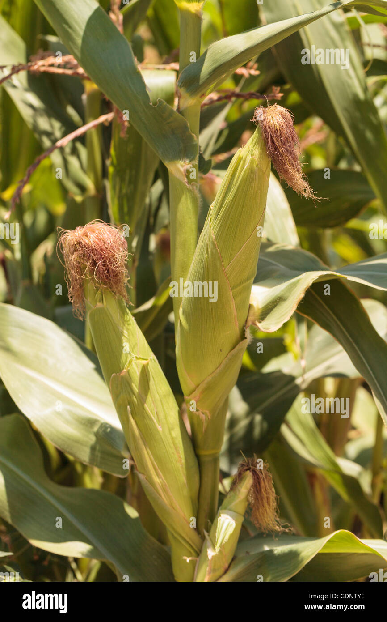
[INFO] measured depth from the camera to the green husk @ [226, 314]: 55 cm
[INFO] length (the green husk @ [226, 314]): 28 cm
